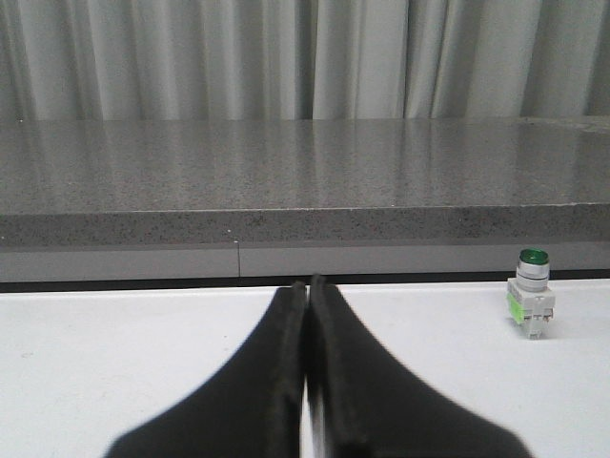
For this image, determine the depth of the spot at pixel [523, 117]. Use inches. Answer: roughly 41.9 inches
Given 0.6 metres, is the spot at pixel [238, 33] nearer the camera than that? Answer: no
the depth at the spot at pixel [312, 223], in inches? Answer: roughly 20.5 inches
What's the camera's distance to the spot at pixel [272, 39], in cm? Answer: roughly 107.4 centimetres
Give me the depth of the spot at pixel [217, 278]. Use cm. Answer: roughly 55.9 centimetres
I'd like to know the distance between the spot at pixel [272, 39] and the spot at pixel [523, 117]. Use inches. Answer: roughly 23.6 inches
